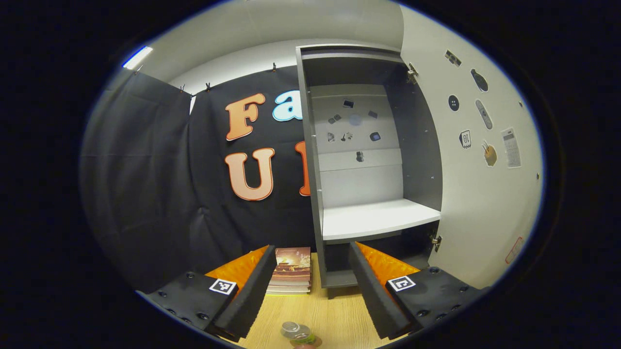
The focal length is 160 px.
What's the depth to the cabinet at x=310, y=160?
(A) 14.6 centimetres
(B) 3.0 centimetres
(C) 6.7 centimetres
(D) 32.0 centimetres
D
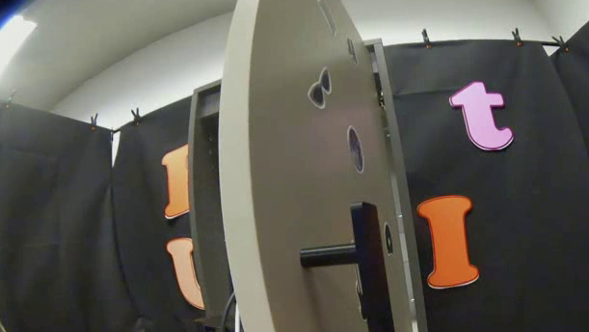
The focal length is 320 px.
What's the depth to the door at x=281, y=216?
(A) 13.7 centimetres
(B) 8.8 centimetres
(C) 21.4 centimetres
A
